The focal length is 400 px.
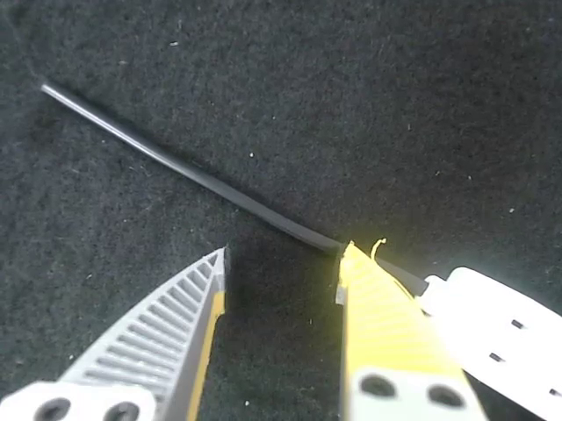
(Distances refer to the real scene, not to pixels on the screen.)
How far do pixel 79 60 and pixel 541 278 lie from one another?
0.166m

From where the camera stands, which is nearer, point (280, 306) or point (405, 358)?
point (405, 358)

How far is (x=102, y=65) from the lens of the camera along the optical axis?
4.83 inches

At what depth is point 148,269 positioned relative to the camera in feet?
0.417

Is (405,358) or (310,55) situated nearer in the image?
(405,358)

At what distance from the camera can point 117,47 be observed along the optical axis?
123 mm

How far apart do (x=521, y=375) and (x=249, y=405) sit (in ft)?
0.276

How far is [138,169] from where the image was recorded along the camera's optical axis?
0.125m

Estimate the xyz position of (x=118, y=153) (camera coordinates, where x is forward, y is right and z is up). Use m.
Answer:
(0.125, -0.047, 0.016)

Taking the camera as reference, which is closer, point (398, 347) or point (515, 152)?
point (398, 347)

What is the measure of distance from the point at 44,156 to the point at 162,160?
3.6 cm

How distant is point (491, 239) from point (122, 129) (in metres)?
0.124

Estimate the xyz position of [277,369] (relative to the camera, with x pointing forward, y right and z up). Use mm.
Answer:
(133, 3, -55)

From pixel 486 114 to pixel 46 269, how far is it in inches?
5.88

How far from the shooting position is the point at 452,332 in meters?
0.123

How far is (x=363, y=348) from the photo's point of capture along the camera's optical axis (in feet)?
0.268

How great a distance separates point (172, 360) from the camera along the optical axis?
8.2 centimetres

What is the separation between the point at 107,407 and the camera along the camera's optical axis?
0.067 metres

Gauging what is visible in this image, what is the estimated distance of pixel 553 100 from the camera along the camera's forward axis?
0.133 m

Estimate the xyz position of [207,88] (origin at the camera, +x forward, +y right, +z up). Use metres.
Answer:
(0.125, -0.020, 0.036)

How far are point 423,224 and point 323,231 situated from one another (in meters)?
0.033
